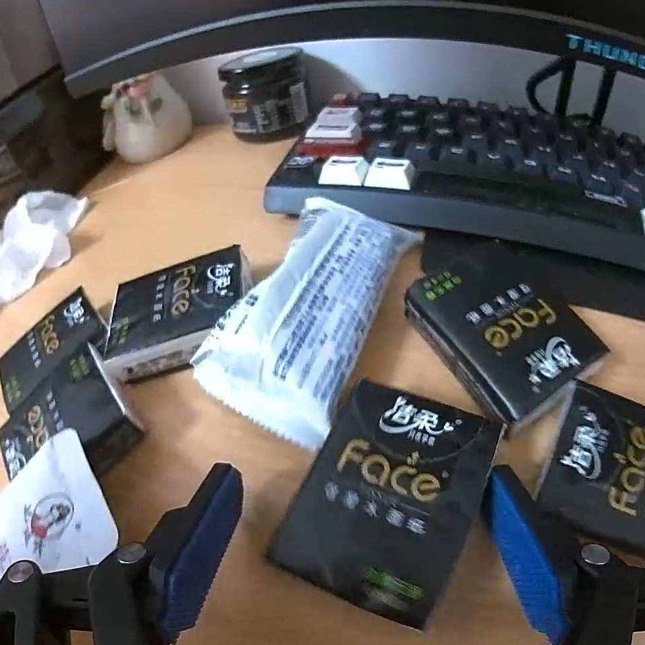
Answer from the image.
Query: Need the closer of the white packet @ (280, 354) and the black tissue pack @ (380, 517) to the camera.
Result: black tissue pack
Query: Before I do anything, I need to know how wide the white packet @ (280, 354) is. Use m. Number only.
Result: 0.043
